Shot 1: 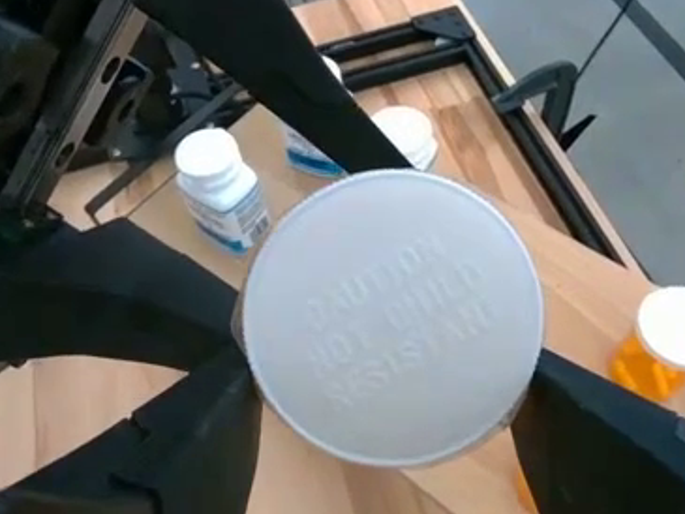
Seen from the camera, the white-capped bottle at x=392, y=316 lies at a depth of 9.2 cm.
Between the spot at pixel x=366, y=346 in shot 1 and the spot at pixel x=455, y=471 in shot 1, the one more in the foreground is the spot at pixel x=366, y=346 in shot 1.
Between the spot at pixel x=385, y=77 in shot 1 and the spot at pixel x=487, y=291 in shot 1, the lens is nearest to the spot at pixel x=487, y=291 in shot 1.
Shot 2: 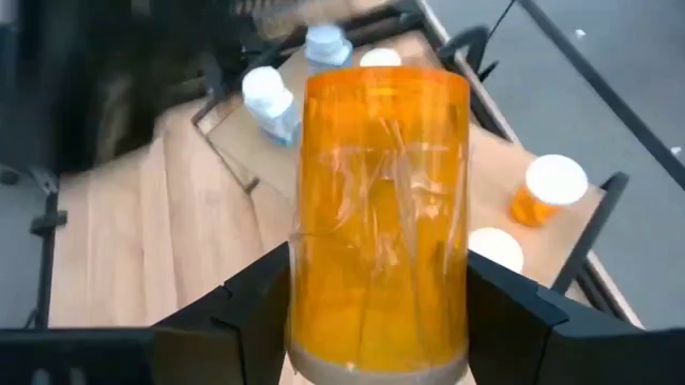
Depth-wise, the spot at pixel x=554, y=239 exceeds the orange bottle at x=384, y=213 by 24.9 cm.
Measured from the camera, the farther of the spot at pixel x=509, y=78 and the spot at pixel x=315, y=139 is the spot at pixel x=509, y=78.
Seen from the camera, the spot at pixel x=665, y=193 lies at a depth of 131.7 cm.
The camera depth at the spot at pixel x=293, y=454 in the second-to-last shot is 50.1 cm.
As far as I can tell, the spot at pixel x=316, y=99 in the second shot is 9.0 cm from the camera.
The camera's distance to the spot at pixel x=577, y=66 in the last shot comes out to 163.3 cm.
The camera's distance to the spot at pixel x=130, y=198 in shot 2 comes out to 59.0 cm.
